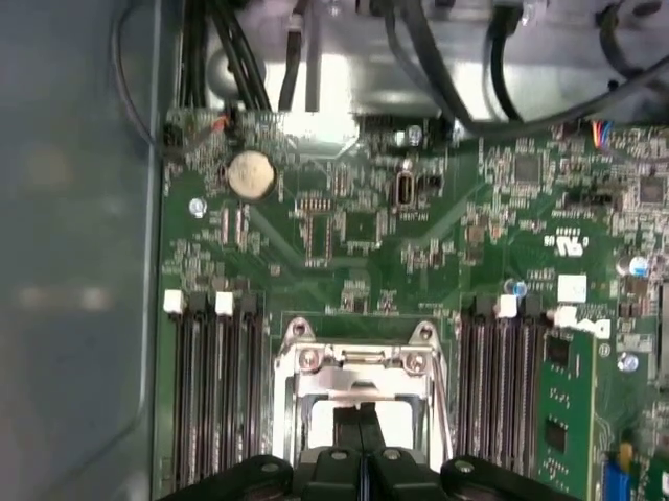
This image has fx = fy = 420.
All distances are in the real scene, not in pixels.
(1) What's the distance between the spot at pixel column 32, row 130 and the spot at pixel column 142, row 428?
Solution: 127mm.
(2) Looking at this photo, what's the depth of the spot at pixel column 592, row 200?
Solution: 184mm.
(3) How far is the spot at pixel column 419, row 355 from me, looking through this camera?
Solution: 178mm.
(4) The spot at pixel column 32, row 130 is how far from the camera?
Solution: 103mm.
